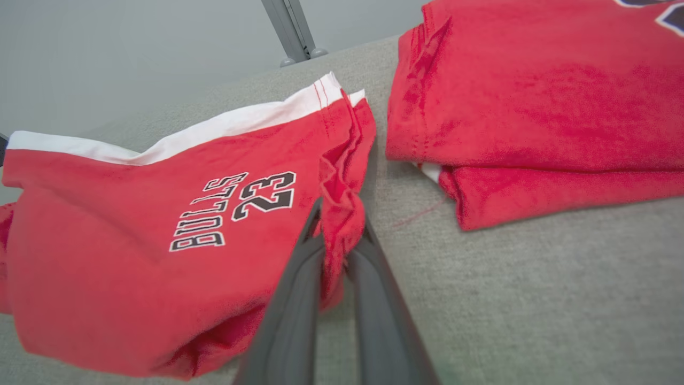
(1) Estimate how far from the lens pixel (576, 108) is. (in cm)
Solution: I'd say 11.3 cm.
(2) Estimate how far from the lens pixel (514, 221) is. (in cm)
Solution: I'd say 11.2 cm.
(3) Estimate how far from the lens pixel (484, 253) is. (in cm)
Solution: I'd say 10.8 cm.
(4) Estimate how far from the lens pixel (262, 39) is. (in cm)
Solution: I'd say 51.9 cm.
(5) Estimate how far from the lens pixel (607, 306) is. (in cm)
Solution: I'd say 8.8 cm.
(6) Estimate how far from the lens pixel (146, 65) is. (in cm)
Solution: I'd say 56.2 cm.
